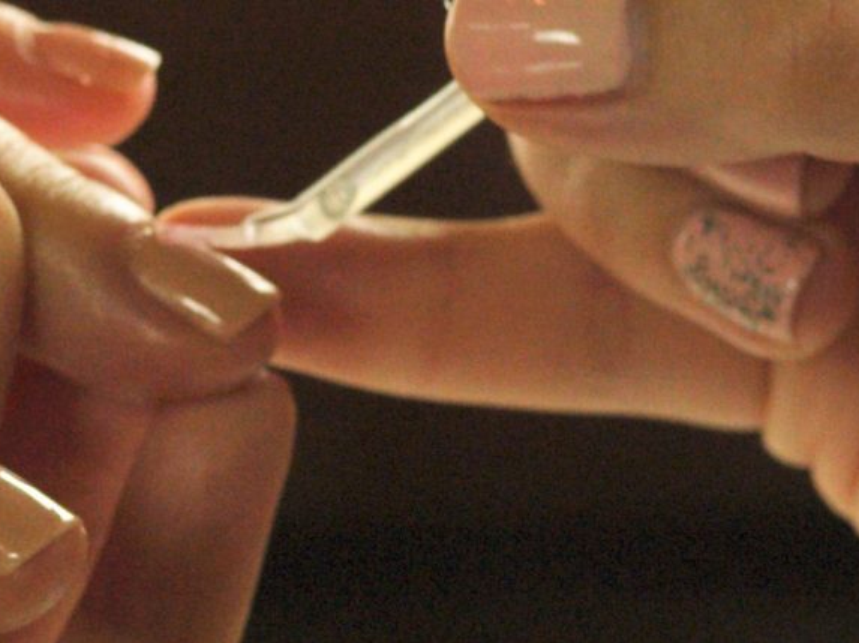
camera range to the nail polish brush: 25 cm
